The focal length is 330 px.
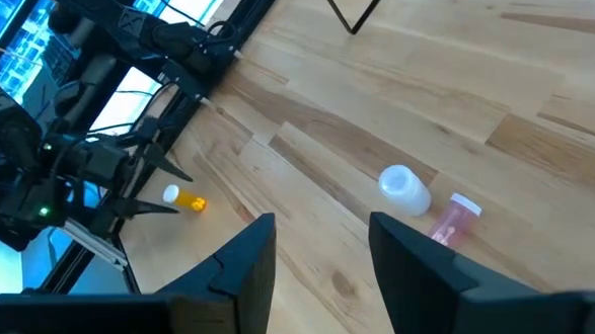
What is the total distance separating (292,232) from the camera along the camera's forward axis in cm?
40.3

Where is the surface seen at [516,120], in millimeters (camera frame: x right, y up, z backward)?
(208, 44, -310)

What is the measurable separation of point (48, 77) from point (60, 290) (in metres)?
0.703

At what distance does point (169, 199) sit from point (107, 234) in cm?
9.0

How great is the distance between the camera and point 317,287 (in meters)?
0.356

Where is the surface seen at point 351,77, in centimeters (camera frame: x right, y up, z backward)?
(7.3, 12.1, -44.5)

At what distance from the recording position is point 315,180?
1.356ft

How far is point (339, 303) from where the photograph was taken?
337 millimetres

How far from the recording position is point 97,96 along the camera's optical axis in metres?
0.867

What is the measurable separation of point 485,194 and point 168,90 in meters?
0.653

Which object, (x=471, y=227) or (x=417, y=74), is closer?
(x=471, y=227)

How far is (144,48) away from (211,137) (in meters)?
0.178

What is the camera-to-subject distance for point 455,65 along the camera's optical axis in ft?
1.204

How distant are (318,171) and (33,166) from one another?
35.5cm

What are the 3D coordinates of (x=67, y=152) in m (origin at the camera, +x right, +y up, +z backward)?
(-0.308, 0.020, -0.434)

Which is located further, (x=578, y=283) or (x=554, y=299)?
(x=578, y=283)

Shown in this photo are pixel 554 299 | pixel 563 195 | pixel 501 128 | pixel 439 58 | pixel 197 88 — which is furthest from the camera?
pixel 197 88

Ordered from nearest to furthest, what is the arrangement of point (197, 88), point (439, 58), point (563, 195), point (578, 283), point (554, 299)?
1. point (554, 299)
2. point (578, 283)
3. point (563, 195)
4. point (439, 58)
5. point (197, 88)

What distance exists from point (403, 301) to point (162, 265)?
51.1 centimetres

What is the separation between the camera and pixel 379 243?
0.095 metres

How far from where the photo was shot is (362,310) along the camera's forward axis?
32.2 centimetres

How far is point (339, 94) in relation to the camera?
1.463 ft

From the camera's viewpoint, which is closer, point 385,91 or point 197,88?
point 385,91
